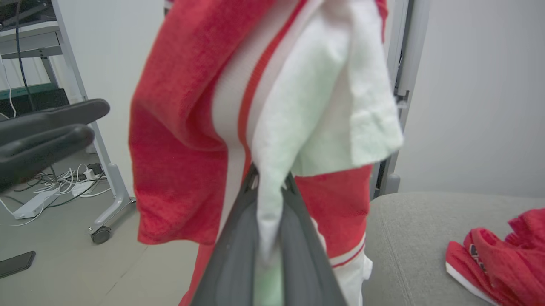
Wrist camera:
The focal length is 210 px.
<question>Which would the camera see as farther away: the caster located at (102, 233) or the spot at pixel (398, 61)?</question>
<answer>The caster located at (102, 233)</answer>
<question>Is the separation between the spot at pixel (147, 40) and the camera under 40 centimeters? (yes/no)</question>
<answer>No</answer>
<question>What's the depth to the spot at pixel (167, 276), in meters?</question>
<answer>0.64 meters</answer>
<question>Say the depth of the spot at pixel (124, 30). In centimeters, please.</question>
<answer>60 centimeters</answer>
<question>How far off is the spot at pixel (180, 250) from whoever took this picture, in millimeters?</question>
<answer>725 millimeters</answer>
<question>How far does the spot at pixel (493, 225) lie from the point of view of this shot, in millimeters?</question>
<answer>296 millimeters</answer>
